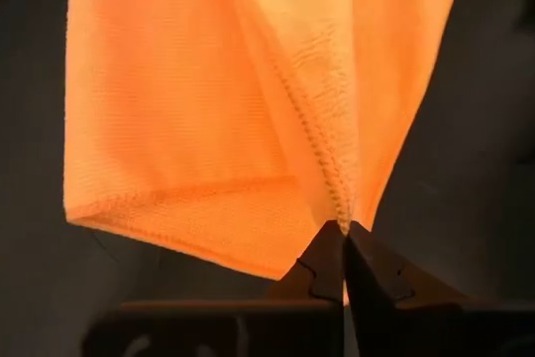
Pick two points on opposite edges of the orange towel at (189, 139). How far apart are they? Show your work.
Actual size ~ 17.1 cm
Edges: (65, 139), (402, 139)
Apparent size = 402 - 65 = 337 px
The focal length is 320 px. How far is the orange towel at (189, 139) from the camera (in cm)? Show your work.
Depth = focal length * actual size / apparent size = 320 * 17.1 / 337 = 16.2 cm
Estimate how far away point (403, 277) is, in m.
0.067
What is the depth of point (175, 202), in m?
0.156
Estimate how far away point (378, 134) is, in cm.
18.5
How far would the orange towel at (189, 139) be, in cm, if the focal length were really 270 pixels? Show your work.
Depth = focal length * actual size / apparent size = 270 * 17.1 / 337 = 13.7 cm
